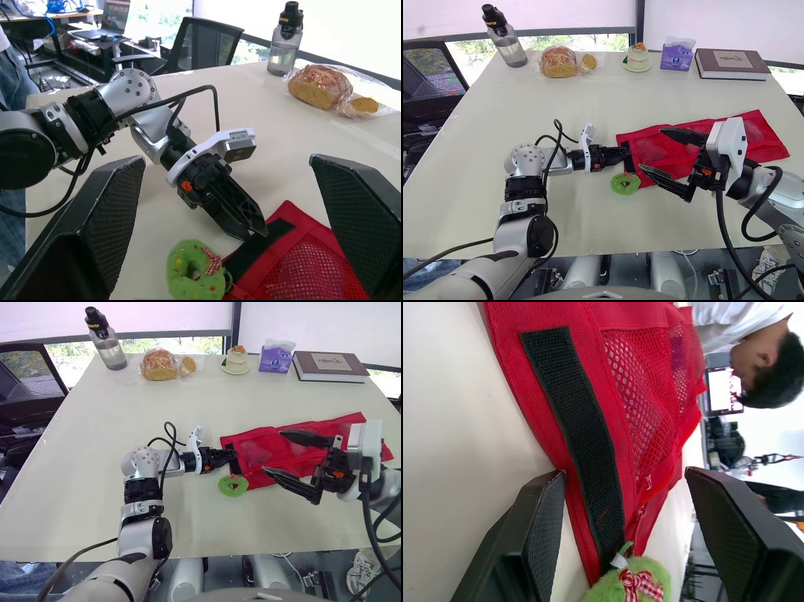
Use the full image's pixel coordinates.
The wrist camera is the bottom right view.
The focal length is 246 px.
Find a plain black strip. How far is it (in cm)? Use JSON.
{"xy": [579, 445], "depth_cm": 10.5}
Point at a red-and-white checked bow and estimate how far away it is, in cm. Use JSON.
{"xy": [641, 584], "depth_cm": 10.6}
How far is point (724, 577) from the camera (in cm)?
7.3
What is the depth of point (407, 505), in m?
0.062
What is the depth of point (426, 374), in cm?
6.7
